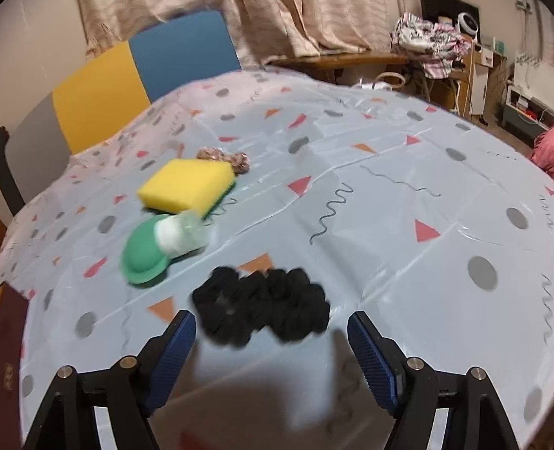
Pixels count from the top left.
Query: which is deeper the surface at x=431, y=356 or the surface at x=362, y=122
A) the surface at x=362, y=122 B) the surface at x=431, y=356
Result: A
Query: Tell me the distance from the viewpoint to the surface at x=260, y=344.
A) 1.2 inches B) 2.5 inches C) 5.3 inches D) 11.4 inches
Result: C
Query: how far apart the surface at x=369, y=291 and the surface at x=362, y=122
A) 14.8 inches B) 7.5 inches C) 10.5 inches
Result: C
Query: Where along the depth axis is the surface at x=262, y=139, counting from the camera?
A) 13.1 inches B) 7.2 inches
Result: A
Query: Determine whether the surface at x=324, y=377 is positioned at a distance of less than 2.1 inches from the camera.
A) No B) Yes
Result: A
